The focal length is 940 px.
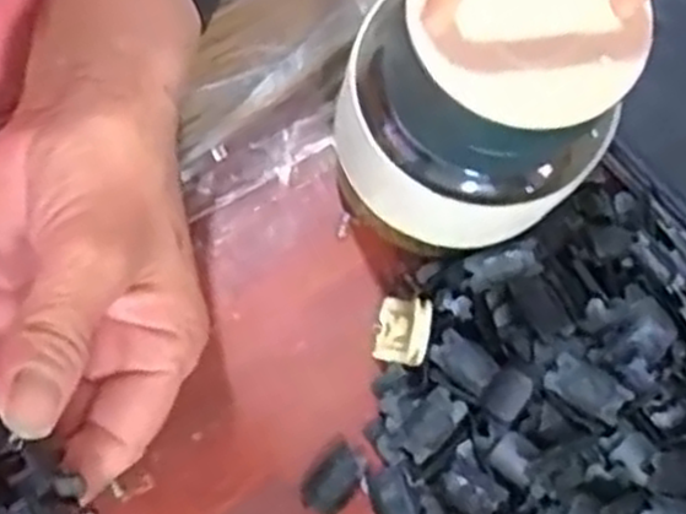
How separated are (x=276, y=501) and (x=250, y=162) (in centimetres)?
11.6

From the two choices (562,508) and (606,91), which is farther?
(562,508)

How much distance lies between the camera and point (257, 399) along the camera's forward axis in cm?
31.1

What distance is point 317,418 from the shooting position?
0.311 meters

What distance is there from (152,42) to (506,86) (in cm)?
10.4

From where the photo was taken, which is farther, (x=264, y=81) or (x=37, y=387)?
(x=264, y=81)

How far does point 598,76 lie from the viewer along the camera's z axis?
229 mm

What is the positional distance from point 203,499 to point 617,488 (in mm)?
129

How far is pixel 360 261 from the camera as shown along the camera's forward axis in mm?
325

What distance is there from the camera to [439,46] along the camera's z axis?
0.747ft

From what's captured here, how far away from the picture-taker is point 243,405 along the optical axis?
311mm

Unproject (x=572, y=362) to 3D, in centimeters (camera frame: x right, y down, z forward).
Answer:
(7.1, 3.3, 29.4)

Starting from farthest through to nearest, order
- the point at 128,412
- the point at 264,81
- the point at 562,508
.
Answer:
the point at 264,81, the point at 562,508, the point at 128,412

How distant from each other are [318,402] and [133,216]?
4.04 inches

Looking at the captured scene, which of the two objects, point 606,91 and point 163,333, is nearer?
point 606,91

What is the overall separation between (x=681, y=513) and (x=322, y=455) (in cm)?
11.0

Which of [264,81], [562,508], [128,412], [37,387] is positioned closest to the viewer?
[37,387]

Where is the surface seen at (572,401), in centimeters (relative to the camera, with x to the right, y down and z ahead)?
(7.0, 4.4, 29.1)

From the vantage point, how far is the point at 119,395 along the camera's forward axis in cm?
25.0

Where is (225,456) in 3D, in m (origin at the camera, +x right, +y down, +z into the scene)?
(-0.039, 0.066, 0.305)

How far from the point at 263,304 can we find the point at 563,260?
101 millimetres

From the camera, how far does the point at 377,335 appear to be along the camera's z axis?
31.8 cm

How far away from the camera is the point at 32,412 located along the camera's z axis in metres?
0.218
